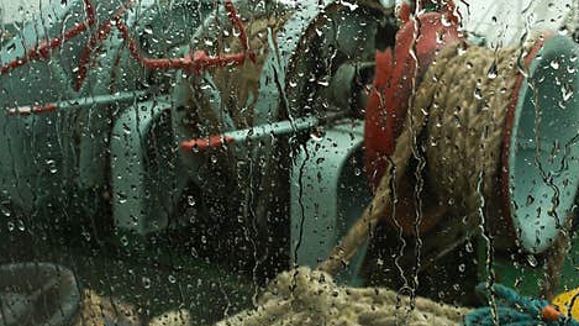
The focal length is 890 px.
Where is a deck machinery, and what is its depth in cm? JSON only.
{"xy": [225, 116], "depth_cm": 311.3}
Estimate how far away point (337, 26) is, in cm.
308.4
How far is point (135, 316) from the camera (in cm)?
330.5
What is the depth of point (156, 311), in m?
3.29
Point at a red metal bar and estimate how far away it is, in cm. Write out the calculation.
Pixel: (166, 62)
Edges: (83, 50), (249, 48)
Span in the image = sqrt((249 - 83)^2 + (50 - 48)^2) = 166 px
Real span ≈ 60.6 cm
Distance = focal length * real span / span in the image = 890 * 60.6 / 166 = 324.9 cm
